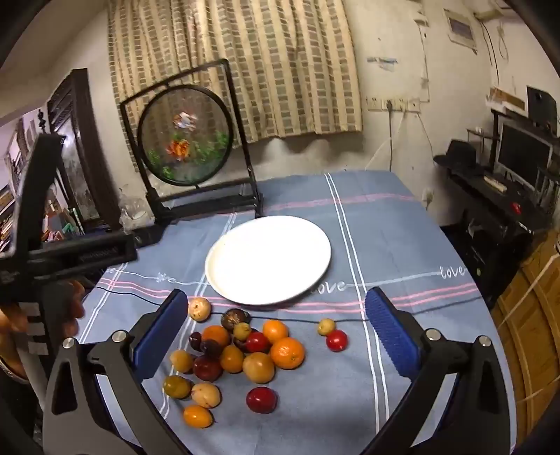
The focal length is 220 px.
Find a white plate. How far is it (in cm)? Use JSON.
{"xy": [269, 259], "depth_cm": 45.1}
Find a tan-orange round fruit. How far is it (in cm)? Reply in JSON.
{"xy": [286, 352], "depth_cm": 24.9}
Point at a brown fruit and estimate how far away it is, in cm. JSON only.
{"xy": [259, 370], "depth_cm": 23.5}
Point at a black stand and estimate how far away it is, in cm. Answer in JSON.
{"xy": [228, 203], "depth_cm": 63.3}
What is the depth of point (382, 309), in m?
0.087
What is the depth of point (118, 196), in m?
1.418
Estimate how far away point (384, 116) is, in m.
0.973
